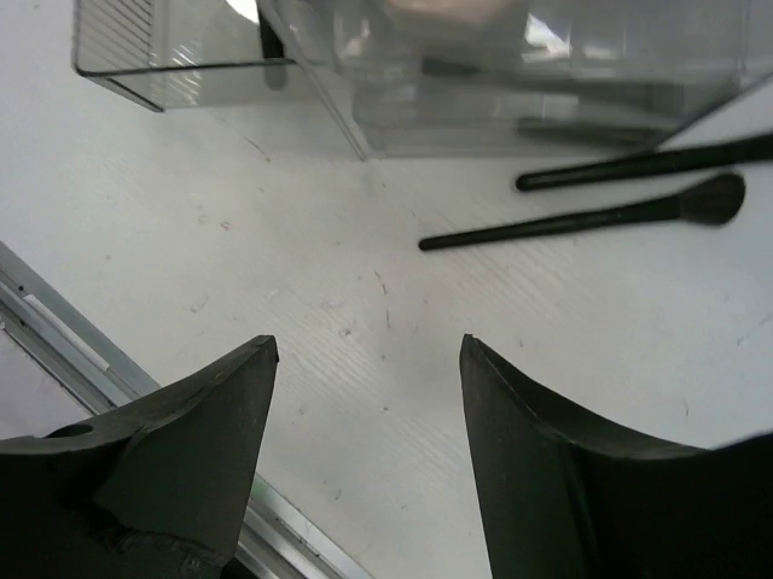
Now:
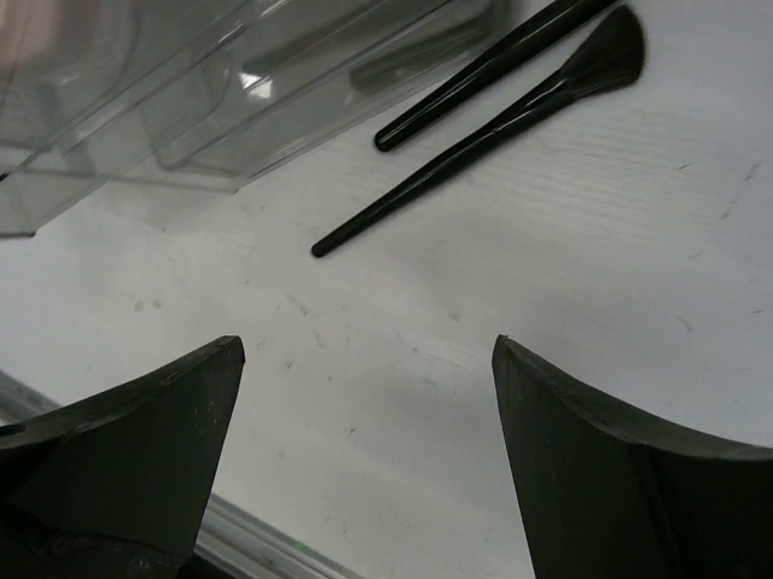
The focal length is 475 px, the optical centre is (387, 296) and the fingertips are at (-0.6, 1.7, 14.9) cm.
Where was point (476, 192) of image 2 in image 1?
[575, 252]
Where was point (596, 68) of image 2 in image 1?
[703, 206]
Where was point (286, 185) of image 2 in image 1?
[416, 176]
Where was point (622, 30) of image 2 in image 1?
[730, 190]
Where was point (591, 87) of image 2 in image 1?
[694, 216]
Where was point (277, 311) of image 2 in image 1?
[357, 280]
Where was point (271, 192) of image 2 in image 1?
[398, 175]
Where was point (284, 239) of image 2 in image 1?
[393, 221]
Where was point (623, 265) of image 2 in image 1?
[659, 350]
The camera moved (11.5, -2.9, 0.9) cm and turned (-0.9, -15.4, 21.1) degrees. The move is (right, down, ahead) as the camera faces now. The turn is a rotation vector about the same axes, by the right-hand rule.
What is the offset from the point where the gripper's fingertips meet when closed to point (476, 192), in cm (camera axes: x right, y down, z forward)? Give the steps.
In image 1: (575, 252)
Lens distortion: small
With the camera's turn undone = (575, 252) rotated by (0.9, 15.4, -21.1) degrees = (705, 136)
Shift in x = 705 - 476 = 229 px
Pixels from centre = 705 - 387 = 318 px
Depth = (focal length · move right - pixels from centre · move ahead) / shift = (475 · 11.5 - 318 · 0.9) / 229 = (5462.5 - 286.2) / 229 = 5176.3 / 229 = 22.6 cm
Right of the camera = (x - centre x) · depth / focal length = (476 - 387) · 22.6 / 475 = 4.2 cm
Down from the camera = (y - centre y) · depth / focal length = (192 - 296) · 22.6 / 475 = -4.9 cm
From the fingertips = (right, down, depth) - fingertips = (4.2, -4.9, 22.6) - (-0.6, 1.7, 14.9) = (4.8, -6.6, 7.7) cm
Would the fingertips close on that exact spot? no
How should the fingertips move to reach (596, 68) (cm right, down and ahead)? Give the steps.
In image 1: (703, 206)
Lens distortion: small
With the camera's turn undone = (703, 206) rotated by (0.9, 15.4, -21.1) degrees = (856, 12)
Shift in x = 856 - 596 = 260 px
Pixels from centre = 856 - 387 = 469 px
Depth = (focal length · move right - pixels from centre · move ahead) / shift = (475 · 11.5 - 469 · 0.9) / 260 = (5462.5 - 422.1) / 260 = 5040.4 / 260 = 19.4 cm
Right of the camera ≈ 8.7 cm
Down from the camera ≈ -9.5 cm
From the fingertips = (right, down, depth) - fingertips = (8.7, -9.5, 19.4) - (-0.6, 1.7, 14.9) = (9.3, -11.2, 4.5) cm
Would the fingertips close on that exact spot? no
